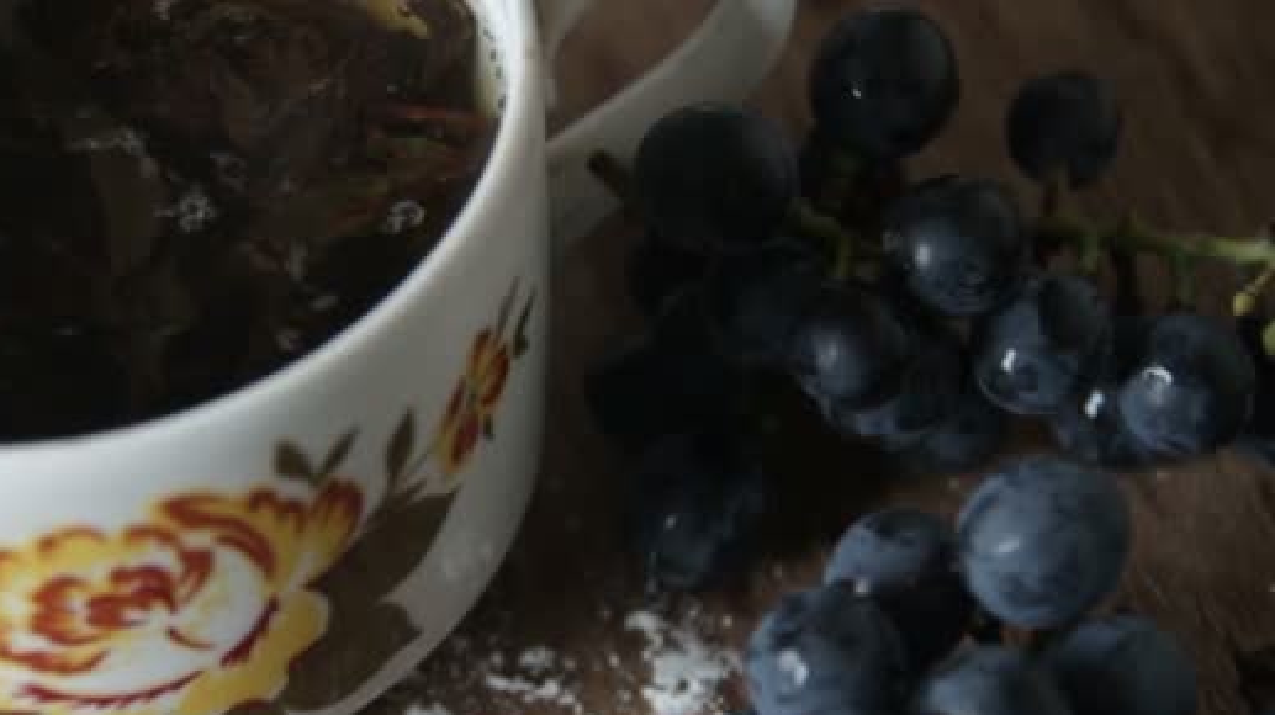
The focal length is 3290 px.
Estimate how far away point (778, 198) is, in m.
0.318
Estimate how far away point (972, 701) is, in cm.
27.8
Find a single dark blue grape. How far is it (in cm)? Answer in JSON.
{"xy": [1044, 541], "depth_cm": 29.2}
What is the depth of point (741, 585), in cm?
33.9
